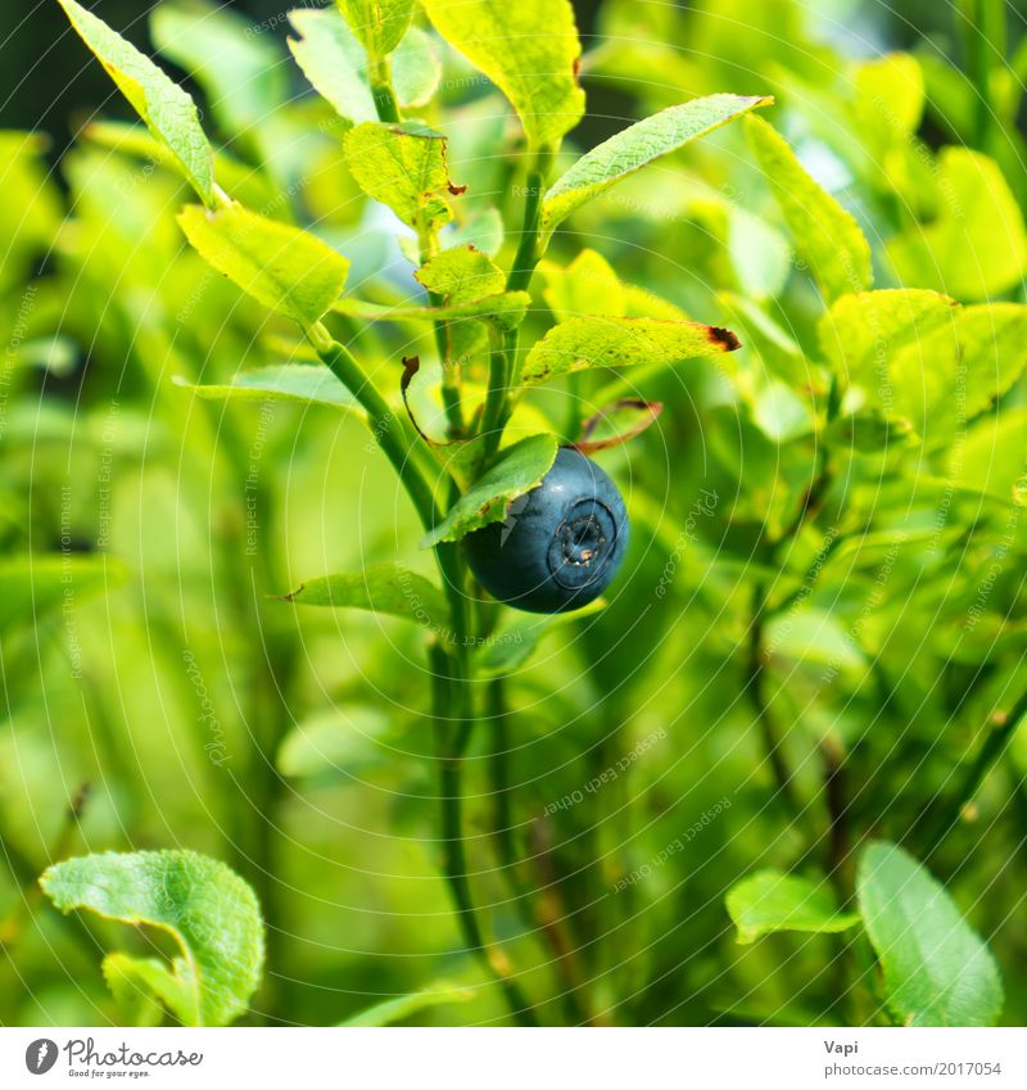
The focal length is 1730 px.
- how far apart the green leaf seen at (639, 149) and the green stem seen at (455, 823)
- It's about 3.7 cm.
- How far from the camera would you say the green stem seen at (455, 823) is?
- That's 9.1 cm.
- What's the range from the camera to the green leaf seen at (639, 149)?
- Roughly 7.4 cm.
